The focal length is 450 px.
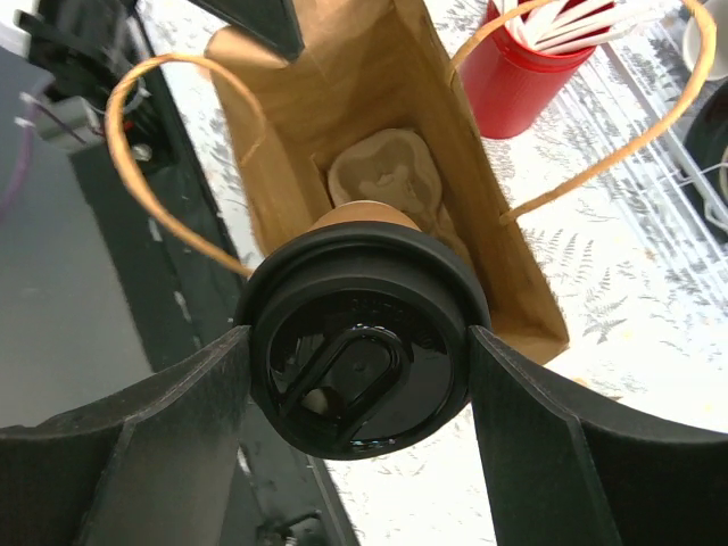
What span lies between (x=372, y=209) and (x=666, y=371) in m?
0.464

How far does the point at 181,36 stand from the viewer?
1.717ft

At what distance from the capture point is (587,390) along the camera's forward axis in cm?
9.0

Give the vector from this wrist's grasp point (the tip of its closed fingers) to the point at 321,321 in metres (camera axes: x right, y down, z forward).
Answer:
(-0.012, -0.006, -0.011)

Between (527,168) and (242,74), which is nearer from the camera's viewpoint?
(242,74)

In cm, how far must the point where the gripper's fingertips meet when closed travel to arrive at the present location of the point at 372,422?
3.1

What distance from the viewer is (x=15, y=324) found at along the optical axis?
18.56 inches

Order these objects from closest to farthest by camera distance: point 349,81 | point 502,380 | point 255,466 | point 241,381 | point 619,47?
point 502,380
point 241,381
point 349,81
point 255,466
point 619,47

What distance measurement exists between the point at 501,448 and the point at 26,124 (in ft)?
1.990

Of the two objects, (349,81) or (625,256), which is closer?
(349,81)

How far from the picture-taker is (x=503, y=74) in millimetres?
408

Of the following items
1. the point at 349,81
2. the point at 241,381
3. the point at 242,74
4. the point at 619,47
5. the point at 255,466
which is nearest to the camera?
the point at 241,381

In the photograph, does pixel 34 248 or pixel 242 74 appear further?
pixel 34 248

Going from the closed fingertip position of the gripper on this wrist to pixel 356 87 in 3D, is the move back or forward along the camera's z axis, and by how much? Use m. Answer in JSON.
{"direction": "forward", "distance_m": 0.149}

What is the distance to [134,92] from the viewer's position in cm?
48.7

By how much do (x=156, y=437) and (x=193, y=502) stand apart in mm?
27

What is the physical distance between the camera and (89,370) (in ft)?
1.537

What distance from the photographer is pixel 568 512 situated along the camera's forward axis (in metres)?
0.074

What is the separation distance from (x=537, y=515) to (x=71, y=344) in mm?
518

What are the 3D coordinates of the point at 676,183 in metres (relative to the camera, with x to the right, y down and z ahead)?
(0.367, -0.111, 0.519)

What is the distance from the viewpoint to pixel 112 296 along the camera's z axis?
480mm

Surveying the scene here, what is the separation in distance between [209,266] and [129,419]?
437 millimetres

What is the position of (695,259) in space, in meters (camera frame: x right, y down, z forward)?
(0.382, -0.021, 0.509)

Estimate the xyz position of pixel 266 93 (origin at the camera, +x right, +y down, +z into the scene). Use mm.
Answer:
(-60, -114, 274)

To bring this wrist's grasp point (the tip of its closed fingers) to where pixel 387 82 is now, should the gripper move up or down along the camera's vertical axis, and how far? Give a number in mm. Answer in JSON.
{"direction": "up", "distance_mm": 151}

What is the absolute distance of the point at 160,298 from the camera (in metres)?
0.481

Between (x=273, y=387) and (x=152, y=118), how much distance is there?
1.528ft
